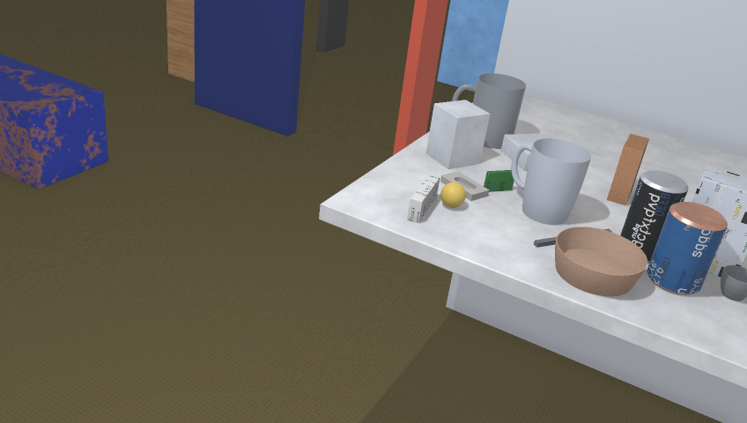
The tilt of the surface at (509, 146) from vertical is 1 deg.
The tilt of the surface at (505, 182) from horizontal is 90 deg.
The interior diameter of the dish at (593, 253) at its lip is 4.8 inches.
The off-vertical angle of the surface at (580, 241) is 14 deg.
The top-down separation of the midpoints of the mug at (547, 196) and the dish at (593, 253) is 6.7 inches.
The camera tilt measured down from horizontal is 29 deg.
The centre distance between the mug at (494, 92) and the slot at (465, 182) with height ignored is 9.6 inches.
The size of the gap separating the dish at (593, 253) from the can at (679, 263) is 0.7 inches.
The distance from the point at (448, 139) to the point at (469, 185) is 3.8 inches.
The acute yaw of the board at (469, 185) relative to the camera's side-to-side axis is 53 deg.
